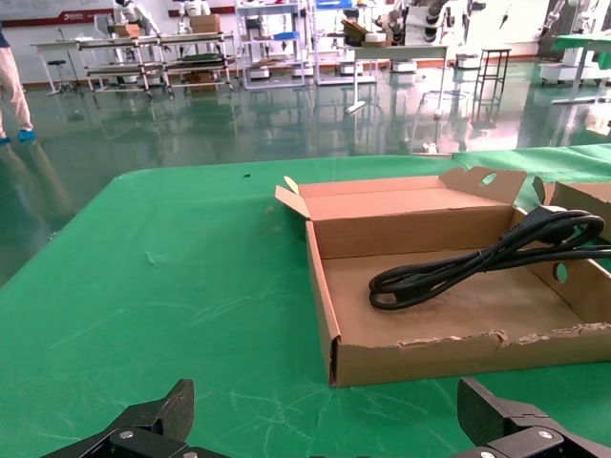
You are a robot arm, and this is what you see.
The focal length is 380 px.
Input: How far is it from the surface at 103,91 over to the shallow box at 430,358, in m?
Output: 5.919m.
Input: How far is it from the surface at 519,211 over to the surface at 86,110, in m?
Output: 5.115m.
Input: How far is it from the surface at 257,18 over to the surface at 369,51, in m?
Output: 2.220m.
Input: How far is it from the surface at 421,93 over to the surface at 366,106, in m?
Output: 0.821m.
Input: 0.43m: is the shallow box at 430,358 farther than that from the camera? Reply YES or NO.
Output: NO.
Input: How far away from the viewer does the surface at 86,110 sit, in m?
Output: 4.450m.
